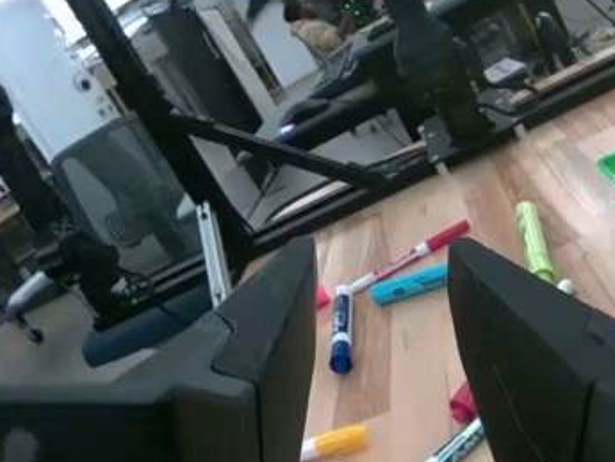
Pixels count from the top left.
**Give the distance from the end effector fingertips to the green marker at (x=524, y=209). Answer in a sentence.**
The distance from the fingertips to the green marker at (x=524, y=209) is 43.7 cm.

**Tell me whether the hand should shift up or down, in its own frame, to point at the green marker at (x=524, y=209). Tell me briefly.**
Move the gripper down.

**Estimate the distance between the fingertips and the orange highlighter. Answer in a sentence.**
The gap from the gripper tips to the orange highlighter is around 31.5 cm.

